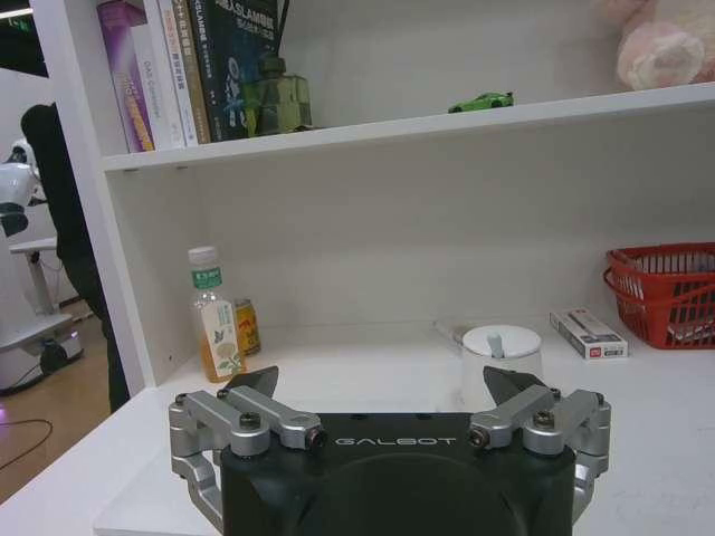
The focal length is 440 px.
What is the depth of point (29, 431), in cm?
207.5
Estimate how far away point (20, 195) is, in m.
2.668
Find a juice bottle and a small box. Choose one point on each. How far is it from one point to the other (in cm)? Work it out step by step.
Juice bottle: pixel (215, 318), depth ≈ 64.3 cm
Small box: pixel (587, 334), depth ≈ 64.4 cm
Offset across the image ≈ 54.7 cm
Depth offset = 64.4 - 64.3 = 0.1 cm
Total distance = √(offset across the image² + depth offset²) = √(54.7² + 0.1²) = 54.7 cm
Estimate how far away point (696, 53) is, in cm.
47.4
